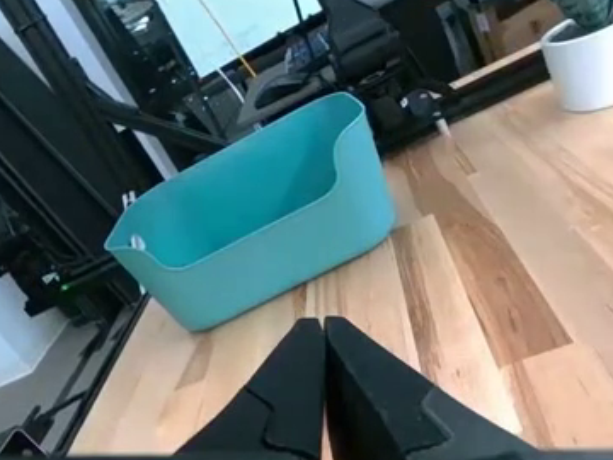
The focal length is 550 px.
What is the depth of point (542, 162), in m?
0.500
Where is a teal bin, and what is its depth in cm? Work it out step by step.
Pixel: (310, 217)
Opposite edges: (136, 277), (378, 156)
Apparent size = √((378 - 136)² + (277 - 156)²) = 271 px
Physical size ≈ 24.2 cm
Depth = focal length · physical size / apparent size = 550 · 24.2 / 271 = 49.1 cm
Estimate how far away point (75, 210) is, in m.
2.921
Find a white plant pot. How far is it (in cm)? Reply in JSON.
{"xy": [607, 70], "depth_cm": 51.3}
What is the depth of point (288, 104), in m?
1.042
